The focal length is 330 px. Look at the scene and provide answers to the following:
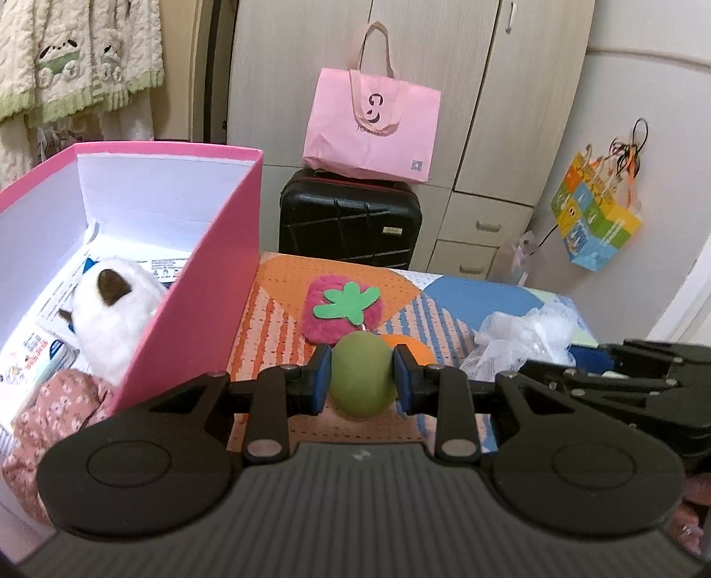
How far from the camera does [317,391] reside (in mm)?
107

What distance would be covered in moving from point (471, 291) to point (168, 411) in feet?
1.025

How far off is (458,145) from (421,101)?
0.745ft

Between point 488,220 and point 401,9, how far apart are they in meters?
0.747

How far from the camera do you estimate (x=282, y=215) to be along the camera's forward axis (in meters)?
0.791

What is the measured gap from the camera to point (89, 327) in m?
0.128

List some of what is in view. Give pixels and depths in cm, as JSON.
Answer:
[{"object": "pink box", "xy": [213, 285], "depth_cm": 16.3}]

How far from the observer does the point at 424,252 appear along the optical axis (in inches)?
45.37

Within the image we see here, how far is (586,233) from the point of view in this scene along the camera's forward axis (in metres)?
0.665

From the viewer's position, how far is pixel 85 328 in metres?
0.128

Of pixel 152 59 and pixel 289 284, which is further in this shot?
pixel 152 59

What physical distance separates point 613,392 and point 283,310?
236mm

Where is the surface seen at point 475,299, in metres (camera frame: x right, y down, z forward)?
(0.119, 0.026, 0.324)

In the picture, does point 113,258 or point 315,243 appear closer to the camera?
point 113,258

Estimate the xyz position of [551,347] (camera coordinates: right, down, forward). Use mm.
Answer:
(127, 48, 189)

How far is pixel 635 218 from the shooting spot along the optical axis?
56.7cm

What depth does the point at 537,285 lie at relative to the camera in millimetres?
1042

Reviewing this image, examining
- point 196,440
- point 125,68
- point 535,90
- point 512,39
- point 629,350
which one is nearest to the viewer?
point 196,440
